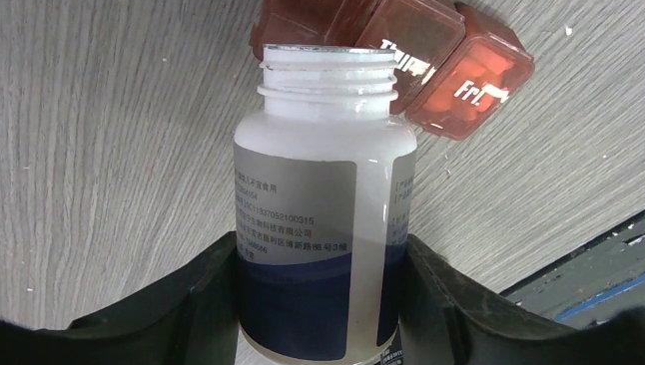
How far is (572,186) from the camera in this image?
0.217 meters

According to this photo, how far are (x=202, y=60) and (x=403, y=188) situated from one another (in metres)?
0.095

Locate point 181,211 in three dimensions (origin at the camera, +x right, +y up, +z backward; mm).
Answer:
(-74, -15, -226)

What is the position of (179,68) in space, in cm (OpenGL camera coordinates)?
(-5.4, 4.3, -16.2)

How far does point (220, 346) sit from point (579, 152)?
0.599ft

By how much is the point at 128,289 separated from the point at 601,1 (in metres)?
0.297

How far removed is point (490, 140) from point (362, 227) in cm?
11.3

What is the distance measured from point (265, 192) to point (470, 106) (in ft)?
0.272

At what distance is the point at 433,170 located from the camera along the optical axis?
206 millimetres

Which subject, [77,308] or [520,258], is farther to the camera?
[77,308]

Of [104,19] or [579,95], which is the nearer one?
[104,19]

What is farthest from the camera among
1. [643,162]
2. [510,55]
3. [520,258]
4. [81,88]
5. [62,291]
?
[62,291]

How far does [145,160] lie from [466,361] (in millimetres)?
173

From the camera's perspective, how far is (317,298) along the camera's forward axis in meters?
0.108

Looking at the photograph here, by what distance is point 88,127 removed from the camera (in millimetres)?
182

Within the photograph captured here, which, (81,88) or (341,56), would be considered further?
(81,88)

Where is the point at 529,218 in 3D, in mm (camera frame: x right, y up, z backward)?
(114, -20, -237)

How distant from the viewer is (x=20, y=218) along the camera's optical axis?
229mm

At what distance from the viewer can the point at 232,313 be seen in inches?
4.31

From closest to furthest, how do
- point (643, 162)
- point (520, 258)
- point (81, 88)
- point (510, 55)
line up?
point (510, 55) < point (81, 88) < point (643, 162) < point (520, 258)

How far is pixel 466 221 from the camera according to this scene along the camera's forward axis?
0.780ft

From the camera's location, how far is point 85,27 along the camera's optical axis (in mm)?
149

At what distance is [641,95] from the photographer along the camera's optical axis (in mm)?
175
